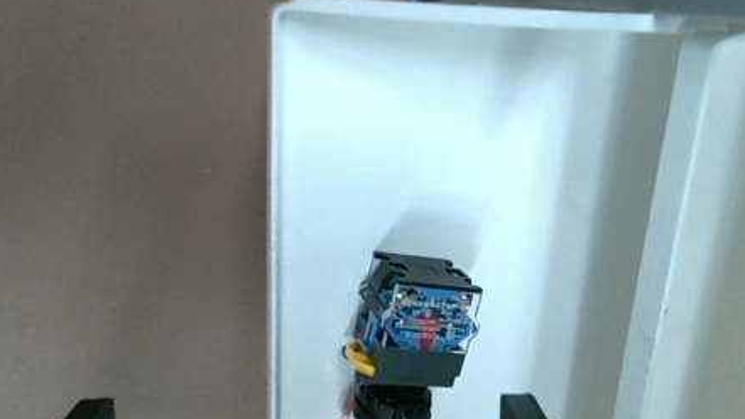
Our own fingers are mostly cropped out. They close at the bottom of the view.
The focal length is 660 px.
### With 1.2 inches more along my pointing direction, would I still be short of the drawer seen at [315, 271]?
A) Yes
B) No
A

